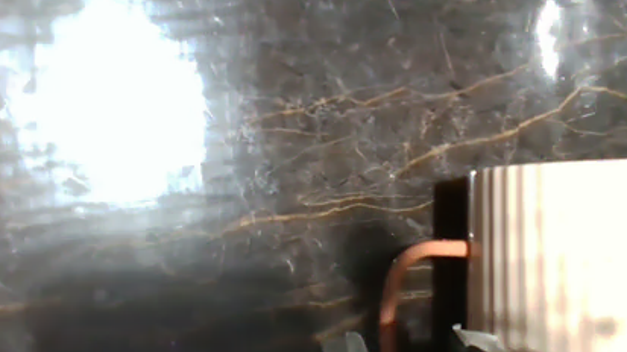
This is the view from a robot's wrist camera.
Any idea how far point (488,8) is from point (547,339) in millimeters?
Approx. 137 millimetres
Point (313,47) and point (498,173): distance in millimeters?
Approx. 84 millimetres
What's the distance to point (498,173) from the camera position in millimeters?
Approx. 232 millimetres
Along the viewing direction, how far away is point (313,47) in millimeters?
Approx. 262 millimetres
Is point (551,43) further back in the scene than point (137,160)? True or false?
True
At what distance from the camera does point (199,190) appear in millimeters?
Approx. 248 millimetres
